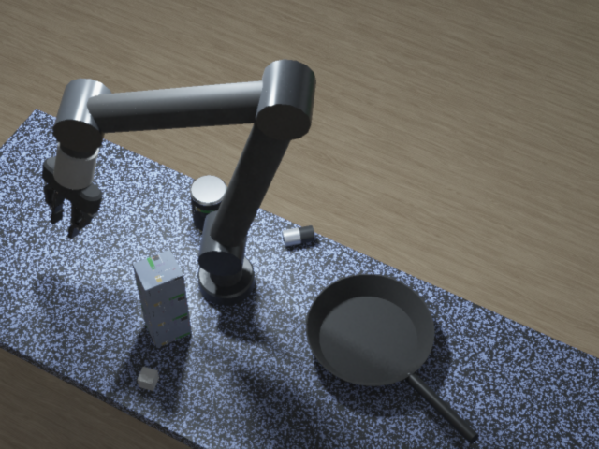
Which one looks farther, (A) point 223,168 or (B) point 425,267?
(A) point 223,168

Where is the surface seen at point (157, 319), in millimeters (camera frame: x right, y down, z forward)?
(-256, 171, 1875)

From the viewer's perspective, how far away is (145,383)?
1.89 metres

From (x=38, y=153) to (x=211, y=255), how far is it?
1.840ft

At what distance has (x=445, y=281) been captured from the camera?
9.141ft

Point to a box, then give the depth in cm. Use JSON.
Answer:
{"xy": [163, 297], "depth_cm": 182.9}

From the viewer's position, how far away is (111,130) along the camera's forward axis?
1.71 metres

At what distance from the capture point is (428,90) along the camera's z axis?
3.19 m

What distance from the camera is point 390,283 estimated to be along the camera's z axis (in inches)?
78.75

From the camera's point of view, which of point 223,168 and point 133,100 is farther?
point 223,168

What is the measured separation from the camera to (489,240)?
2864 millimetres

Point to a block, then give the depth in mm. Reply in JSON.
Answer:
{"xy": [148, 378], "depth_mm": 1884}

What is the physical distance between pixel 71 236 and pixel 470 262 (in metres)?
1.27

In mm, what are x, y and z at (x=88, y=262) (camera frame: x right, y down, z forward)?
(-418, 75, 2061)

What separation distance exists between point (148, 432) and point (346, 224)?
0.80m

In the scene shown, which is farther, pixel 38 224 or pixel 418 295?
pixel 38 224

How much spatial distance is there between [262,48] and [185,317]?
154.8cm

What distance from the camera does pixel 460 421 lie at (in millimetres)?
1801

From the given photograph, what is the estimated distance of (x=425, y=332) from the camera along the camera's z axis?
1951mm
